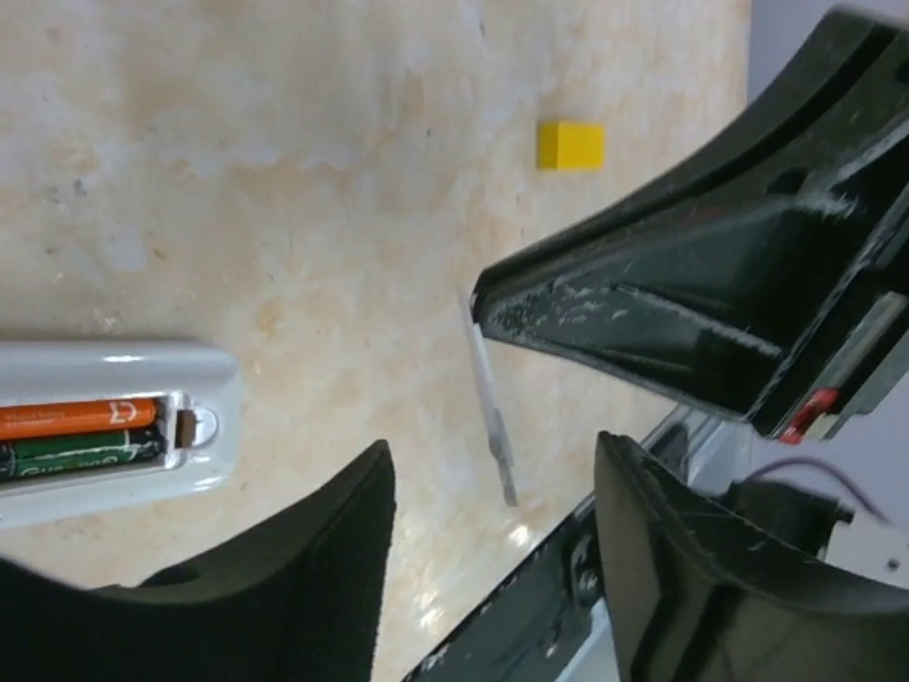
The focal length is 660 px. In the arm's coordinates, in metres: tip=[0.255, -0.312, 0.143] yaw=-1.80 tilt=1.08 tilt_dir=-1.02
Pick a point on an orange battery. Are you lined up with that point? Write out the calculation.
Orange battery: pixel (32, 420)
Spot straight below the gripper: (234, 385)
Gap right in the picture ~ -0.058 m
Gap up in the picture ~ 0.001 m
Picture right, in the arm's axes = (cos(yaw), sin(yaw)) = (cos(-1.80), sin(-1.80)) = (-0.227, -0.974)
Picture up, in the arm's axes = (-sin(yaw), cos(yaw)) = (0.974, -0.227)
Move = gap right * picture right + gap up * picture up = -0.058 * (-0.227, -0.974) + 0.001 * (0.974, -0.227) = (0.014, 0.056) m
Goal = tip + move = (0.255, -0.312) + (0.014, 0.056) = (0.269, -0.256) m
Length of the move = sqrt(0.014**2 + 0.056**2) = 0.058 m
Lined up (within 0.02 m)? 0.058 >= 0.02, so no
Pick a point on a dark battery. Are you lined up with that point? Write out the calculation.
Dark battery: pixel (19, 458)
Spot straight below the gripper: (234, 385)
Gap right in the picture ~ -0.062 m
Gap up in the picture ~ -0.008 m
Picture right, in the arm's axes = (cos(yaw), sin(yaw)) = (cos(-1.80), sin(-1.80)) = (-0.227, -0.974)
Picture up, in the arm's axes = (-sin(yaw), cos(yaw)) = (0.974, -0.227)
Move = gap right * picture right + gap up * picture up = -0.062 * (-0.227, -0.974) + (-0.008) * (0.974, -0.227) = (0.006, 0.062) m
Goal = tip + move = (0.255, -0.312) + (0.006, 0.062) = (0.261, -0.250) m
Length of the move = sqrt(0.006**2 + 0.062**2) = 0.062 m
Lined up (within 0.02 m)? 0.062 >= 0.02, so no
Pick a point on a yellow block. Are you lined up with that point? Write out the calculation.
Yellow block: pixel (571, 141)
Spot straight below the gripper: (234, 385)
Gap right in the picture ~ 0.207 m
Gap up in the picture ~ 0.098 m
Picture right, in the arm's axes = (cos(yaw), sin(yaw)) = (cos(-1.80), sin(-1.80)) = (-0.227, -0.974)
Picture up, in the arm's axes = (-sin(yaw), cos(yaw)) = (0.974, -0.227)
Move = gap right * picture right + gap up * picture up = 0.207 * (-0.227, -0.974) + 0.098 * (0.974, -0.227) = (0.048, -0.224) m
Goal = tip + move = (0.255, -0.312) + (0.048, -0.224) = (0.303, -0.536) m
Length of the move = sqrt(0.048**2 + (-0.224)**2) = 0.229 m
Lined up (within 0.02 m)? 0.229 >= 0.02, so no
